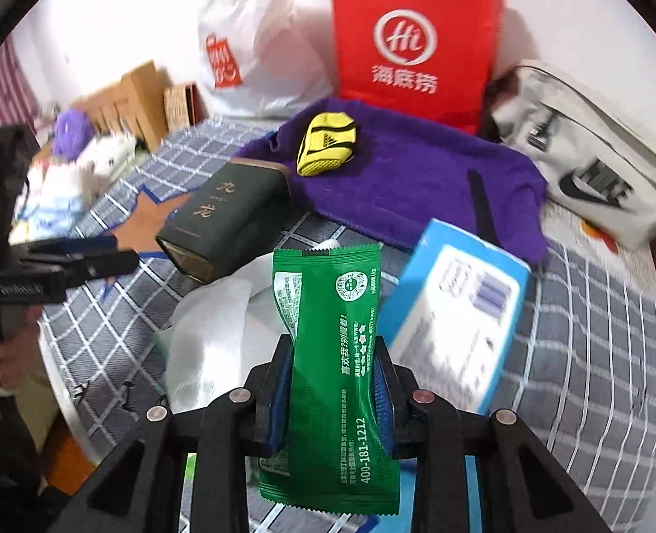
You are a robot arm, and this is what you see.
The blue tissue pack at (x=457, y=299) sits 16.0 centimetres from the camera.
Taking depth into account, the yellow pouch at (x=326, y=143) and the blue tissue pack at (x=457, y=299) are 25.4 centimetres apart.
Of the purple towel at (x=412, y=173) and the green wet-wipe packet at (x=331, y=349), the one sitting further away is the purple towel.
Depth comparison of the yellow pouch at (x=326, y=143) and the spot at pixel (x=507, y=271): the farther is the yellow pouch at (x=326, y=143).
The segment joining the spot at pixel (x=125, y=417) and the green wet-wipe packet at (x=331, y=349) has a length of 22.0 centimetres.
